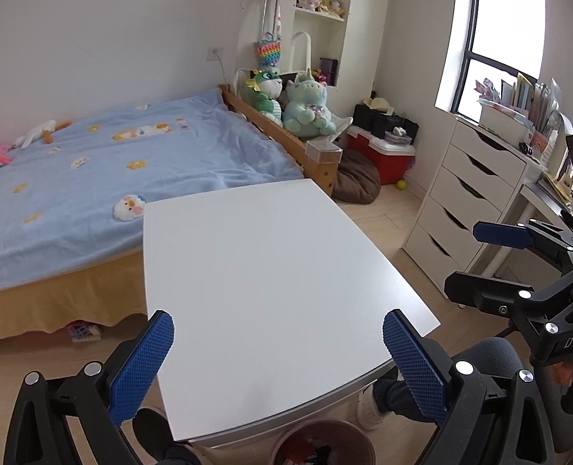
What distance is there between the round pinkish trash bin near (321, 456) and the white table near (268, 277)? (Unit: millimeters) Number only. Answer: 532
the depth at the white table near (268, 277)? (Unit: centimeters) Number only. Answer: 33
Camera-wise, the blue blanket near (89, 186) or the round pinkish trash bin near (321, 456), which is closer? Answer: round pinkish trash bin
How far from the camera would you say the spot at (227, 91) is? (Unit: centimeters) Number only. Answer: 127
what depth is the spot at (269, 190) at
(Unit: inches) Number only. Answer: 19
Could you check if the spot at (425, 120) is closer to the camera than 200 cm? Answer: Yes.
